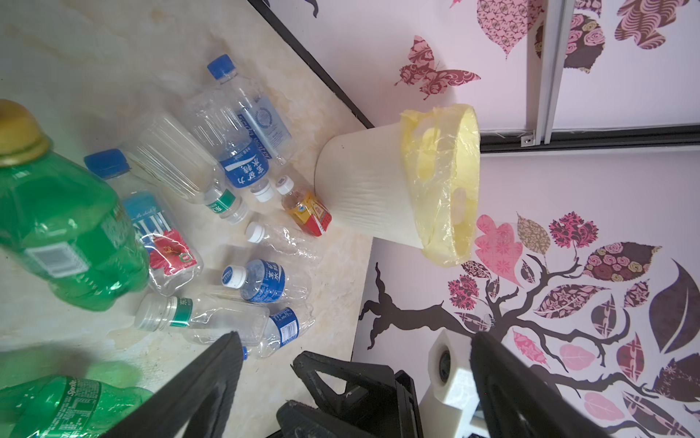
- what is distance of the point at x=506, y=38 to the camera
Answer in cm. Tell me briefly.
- 43.3 cm from the camera.
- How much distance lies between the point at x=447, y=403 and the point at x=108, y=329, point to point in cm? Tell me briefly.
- Around 37.4 cm, point to point.
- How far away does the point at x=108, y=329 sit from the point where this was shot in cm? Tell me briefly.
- It's about 28.7 cm away.
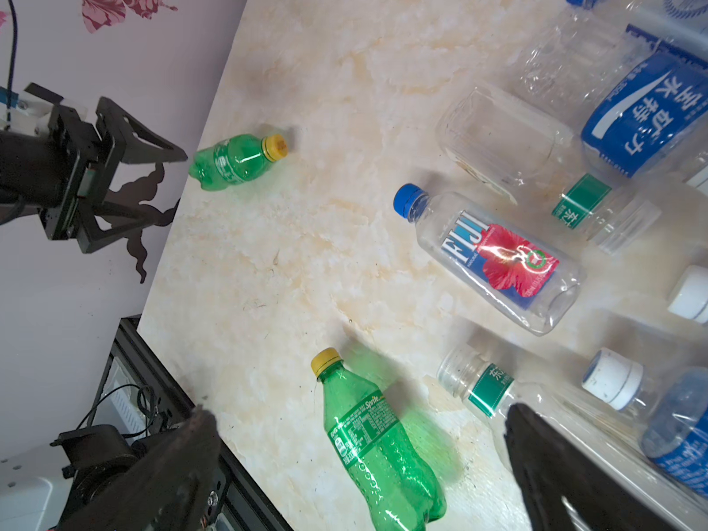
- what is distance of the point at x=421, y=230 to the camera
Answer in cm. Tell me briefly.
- 26.3 cm from the camera.
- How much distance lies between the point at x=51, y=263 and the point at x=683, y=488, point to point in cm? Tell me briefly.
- Around 78.3 cm, point to point.
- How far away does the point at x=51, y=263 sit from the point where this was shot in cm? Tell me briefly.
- It's about 51.3 cm away.
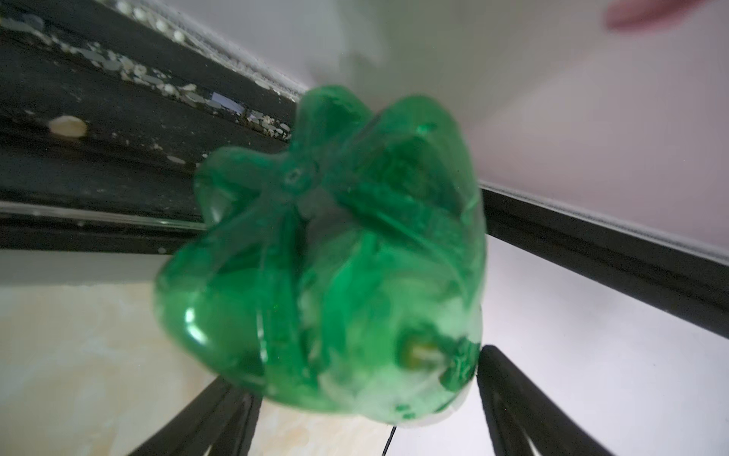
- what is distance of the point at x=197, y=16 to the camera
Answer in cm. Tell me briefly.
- 9.1 cm from the camera.
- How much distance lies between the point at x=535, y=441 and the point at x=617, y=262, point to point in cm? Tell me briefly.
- Around 13.6 cm, point to point.
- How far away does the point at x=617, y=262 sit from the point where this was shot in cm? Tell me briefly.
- It's about 14.8 cm away.
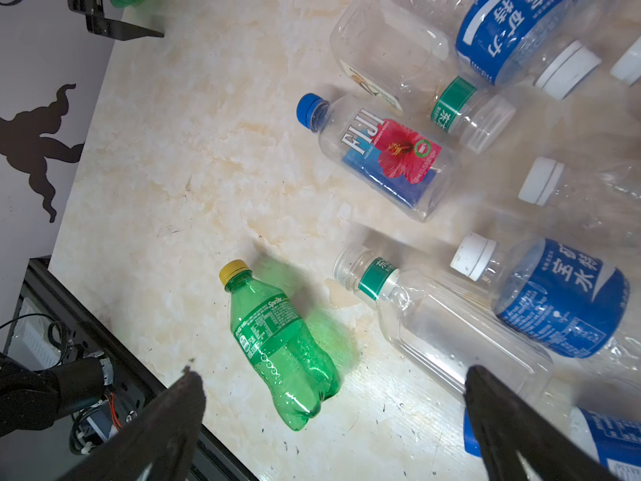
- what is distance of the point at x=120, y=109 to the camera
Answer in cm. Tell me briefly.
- 46.4 cm from the camera.
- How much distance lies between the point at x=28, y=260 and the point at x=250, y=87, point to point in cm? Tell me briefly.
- Around 57.5 cm, point to point.
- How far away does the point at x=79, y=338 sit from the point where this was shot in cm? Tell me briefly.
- It's about 45.3 cm away.
